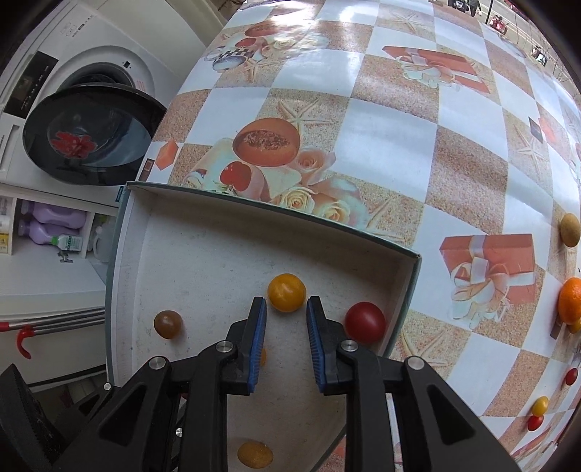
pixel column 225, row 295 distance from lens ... 15 cm.
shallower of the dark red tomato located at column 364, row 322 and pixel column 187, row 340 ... The dark red tomato located at column 364, row 322.
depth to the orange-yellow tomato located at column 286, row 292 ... 12 cm.
